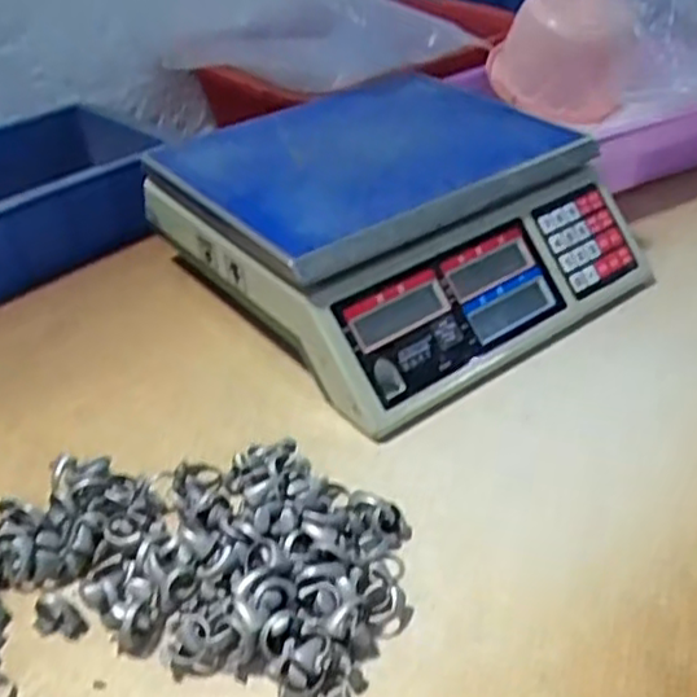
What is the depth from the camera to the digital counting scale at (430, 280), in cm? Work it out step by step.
Edge pixels: (257, 318), (582, 132)
True span across the line of sight ≈ 29.7 cm
Apparent span = √((582 - 257)² + (318 - 132)²) = 374 px
Focal length ≈ 810 px
Distance from the camera = focal length × true span / apparent span = 810 × 29.7 / 374 = 64.3 cm
